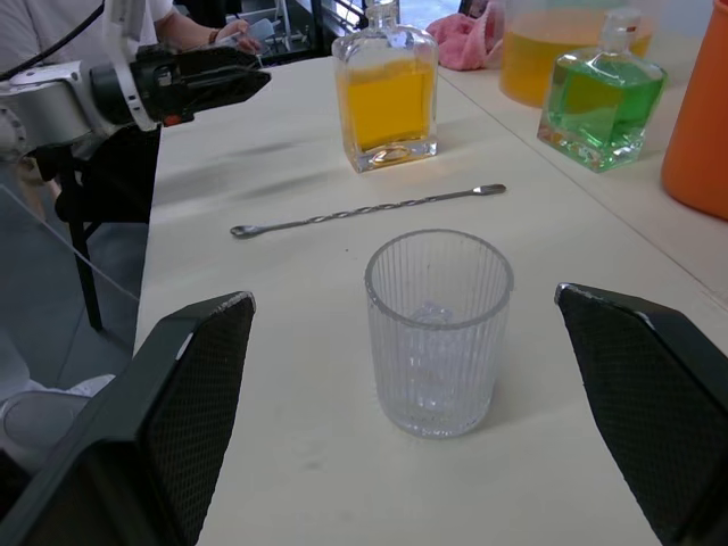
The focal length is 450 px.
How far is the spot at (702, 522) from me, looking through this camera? ~63mm
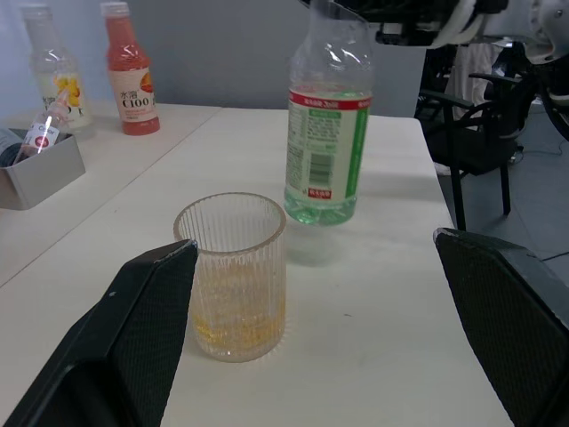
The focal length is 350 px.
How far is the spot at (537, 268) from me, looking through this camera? ~69mm
